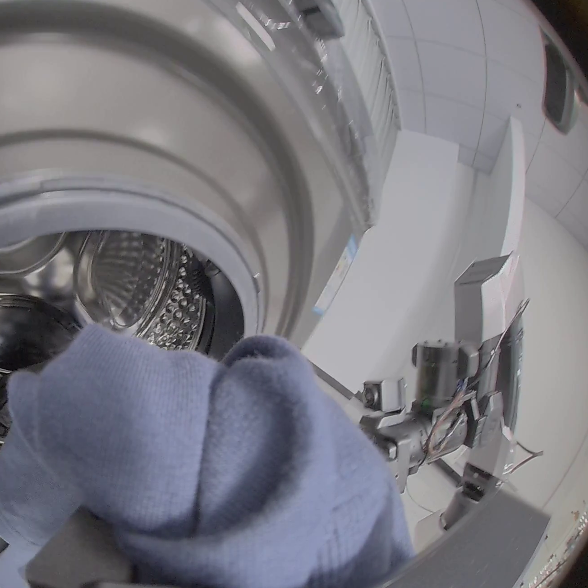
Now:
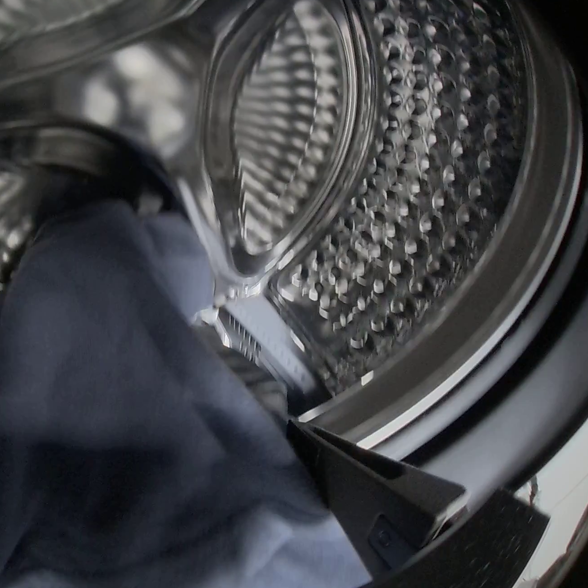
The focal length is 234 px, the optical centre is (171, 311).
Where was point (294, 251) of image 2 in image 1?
[144, 325]
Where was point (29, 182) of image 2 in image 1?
out of view
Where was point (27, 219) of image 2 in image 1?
out of view
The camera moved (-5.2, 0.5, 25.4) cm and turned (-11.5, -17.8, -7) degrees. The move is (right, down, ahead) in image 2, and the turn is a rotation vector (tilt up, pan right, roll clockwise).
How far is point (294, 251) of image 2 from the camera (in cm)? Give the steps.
Same point in image 1: (144, 325)
Lens distortion: too large to triangulate
Estimated depth ≈ 28.2 cm
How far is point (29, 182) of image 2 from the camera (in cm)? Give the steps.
Same point in image 1: out of view, so can't triangulate
Estimated depth ≈ 16.7 cm
